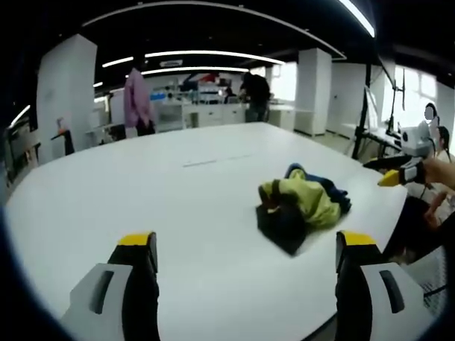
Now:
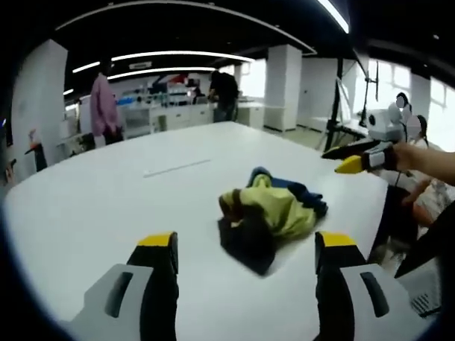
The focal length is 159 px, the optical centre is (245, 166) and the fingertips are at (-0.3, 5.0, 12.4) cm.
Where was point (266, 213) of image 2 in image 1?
[301, 200]
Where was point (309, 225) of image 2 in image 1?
[335, 218]
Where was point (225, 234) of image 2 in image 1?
[262, 219]
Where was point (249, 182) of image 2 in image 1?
[286, 174]
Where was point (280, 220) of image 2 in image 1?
[312, 208]
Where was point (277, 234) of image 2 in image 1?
[308, 220]
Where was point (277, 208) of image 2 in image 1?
[310, 197]
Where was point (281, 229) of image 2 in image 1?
[312, 217]
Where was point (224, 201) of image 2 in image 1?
[263, 190]
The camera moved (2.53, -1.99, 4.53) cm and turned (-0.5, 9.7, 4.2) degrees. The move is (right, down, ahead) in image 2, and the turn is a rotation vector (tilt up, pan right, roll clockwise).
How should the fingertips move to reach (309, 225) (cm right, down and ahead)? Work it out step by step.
In image 1: (335, 218)
Lens distortion: significant, but it mostly cancels in the depth
With the camera's turn undone = (335, 218) rotated by (0.5, -9.7, -4.2) degrees = (305, 207)
Parallax in y = 207 − 225 = -18 px
Pixels from centre = 207 − 166 = 41 px
Depth = (focal length × move down − pixels from centre × move ahead) ÷ parallax = (159 × (-1.99) − 41 × 4.53) ÷ (-18) = (-316.41 − 185.73) ÷ (-18) = -502.14 ÷ (-18) = 27.9 cm
Right of the camera ≈ 12.8 cm
Down from the camera ≈ 11.7 cm
Offset = (right, down, depth) − fingertips = (12.8, 11.7, 27.9) − (-0.3, 5.0, 12.4) = (13.1, 6.7, 15.5) cm
Between the fingers? no
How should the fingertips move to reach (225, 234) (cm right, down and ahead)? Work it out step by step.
In image 1: (262, 219)
Lens distortion: too large to triangulate
Estimated depth ≈ 27.0 cm
Right of the camera ≈ -3.6 cm
Down from the camera ≈ 12.5 cm
Offset = (right, down, depth) − fingertips = (-3.6, 12.5, 27.0) − (-0.3, 5.0, 12.4) = (-3.3, 7.5, 14.6) cm
Between the fingers? no
